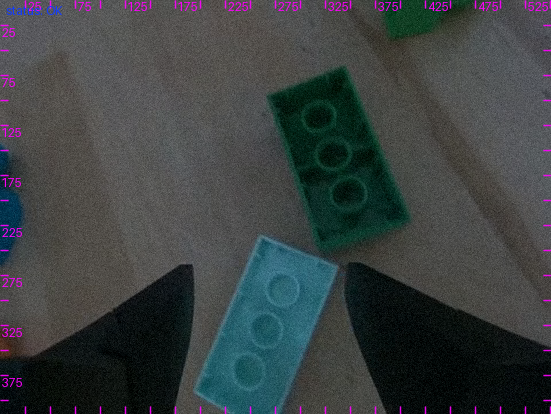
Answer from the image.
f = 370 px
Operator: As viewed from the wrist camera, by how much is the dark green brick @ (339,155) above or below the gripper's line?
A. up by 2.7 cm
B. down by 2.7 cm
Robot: A
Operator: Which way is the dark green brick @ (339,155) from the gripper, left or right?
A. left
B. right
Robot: B
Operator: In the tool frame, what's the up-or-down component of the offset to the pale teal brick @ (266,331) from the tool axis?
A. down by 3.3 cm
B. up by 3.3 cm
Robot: A
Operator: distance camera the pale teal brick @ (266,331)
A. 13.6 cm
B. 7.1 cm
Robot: A
